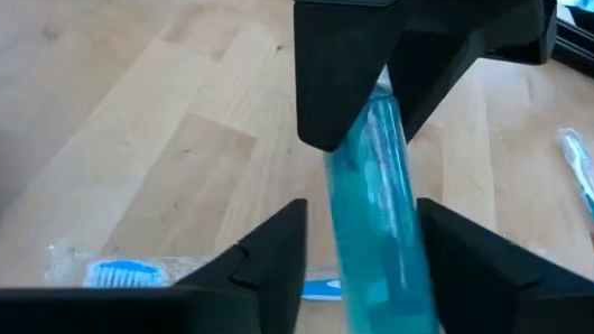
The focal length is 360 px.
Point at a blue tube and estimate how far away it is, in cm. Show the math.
Location: (376, 225)
Edge pixels: (334, 228), (416, 213)
Apparent size = sqrt((416 - 334)^2 + (228 - 213)^2) = 83 px
Physical size: about 2.0 cm
Distance = focal length * physical size / apparent size = 360 * 2.0 / 83 = 8.7 cm
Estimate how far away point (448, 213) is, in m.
0.094
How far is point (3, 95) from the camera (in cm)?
19.6
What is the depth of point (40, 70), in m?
0.212
